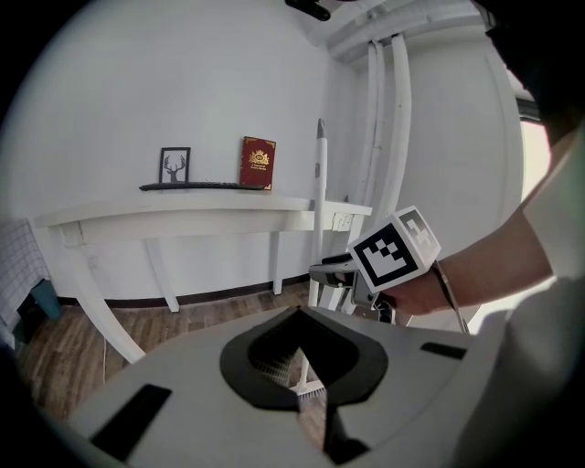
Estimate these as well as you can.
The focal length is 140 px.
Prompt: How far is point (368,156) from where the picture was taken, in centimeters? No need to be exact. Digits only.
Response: 65

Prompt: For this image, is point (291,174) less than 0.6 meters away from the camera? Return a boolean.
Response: false

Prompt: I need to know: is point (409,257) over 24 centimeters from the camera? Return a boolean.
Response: false

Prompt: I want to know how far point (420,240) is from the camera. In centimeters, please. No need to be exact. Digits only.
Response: 11

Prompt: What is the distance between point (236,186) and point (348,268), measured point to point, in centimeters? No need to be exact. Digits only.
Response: 46

